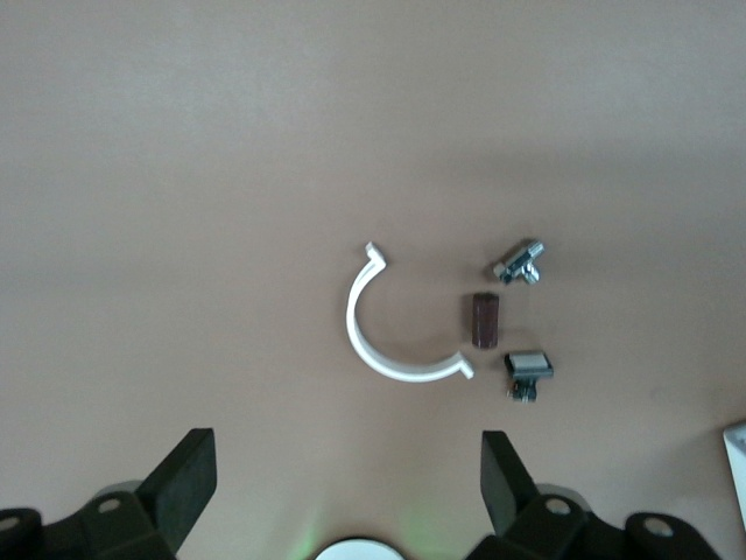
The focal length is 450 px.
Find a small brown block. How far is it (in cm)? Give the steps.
Pixel: (484, 319)
Edges: (485, 293), (485, 349)
Size in the image = 349 − 293 = 56 px
Physical size ≈ 6.6 cm
Depth = focal length × physical size ÷ size in the image = 450 × 6.6 ÷ 56 = 53.0 cm
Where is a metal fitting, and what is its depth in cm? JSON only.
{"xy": [520, 261], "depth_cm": 49.2}
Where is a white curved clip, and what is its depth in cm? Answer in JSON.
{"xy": [374, 357], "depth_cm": 53.7}
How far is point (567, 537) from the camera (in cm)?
9.5
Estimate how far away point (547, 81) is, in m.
0.45
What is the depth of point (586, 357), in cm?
55.4
